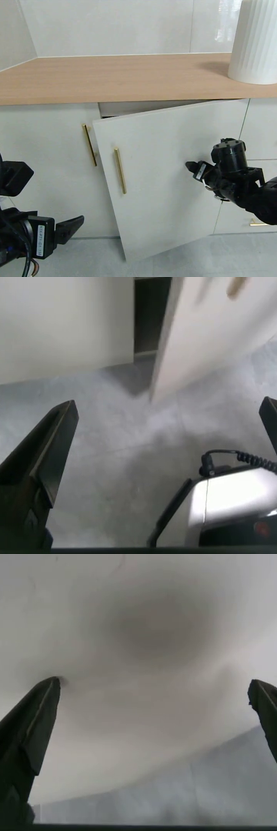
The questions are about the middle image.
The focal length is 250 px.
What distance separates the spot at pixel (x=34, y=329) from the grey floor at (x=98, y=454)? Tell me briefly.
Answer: Somewhere around 41.8 centimeters.
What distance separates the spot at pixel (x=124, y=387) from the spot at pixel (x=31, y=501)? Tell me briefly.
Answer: Somewhere around 66.3 centimeters.
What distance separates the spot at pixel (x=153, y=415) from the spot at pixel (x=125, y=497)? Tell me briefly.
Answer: Somewhere around 25.1 centimeters.
